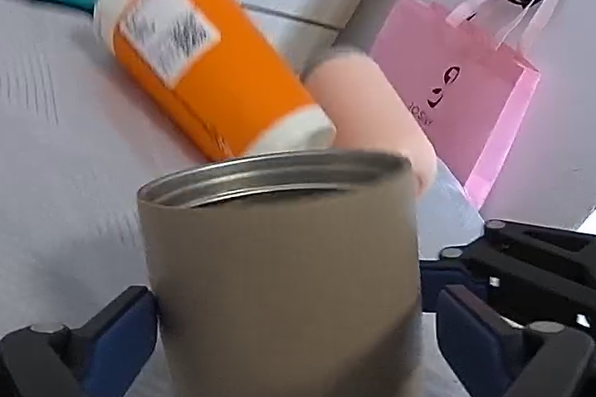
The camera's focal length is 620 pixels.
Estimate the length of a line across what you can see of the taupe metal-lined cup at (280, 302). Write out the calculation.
Actual size: about 6.1 cm
Edges: (160, 314), (419, 290)
Size in the image = sqrt((419 - 160)^2 + (314 - 290)^2) = 260 px
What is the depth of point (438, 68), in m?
0.987
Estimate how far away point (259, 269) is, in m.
0.126
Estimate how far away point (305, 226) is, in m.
0.125
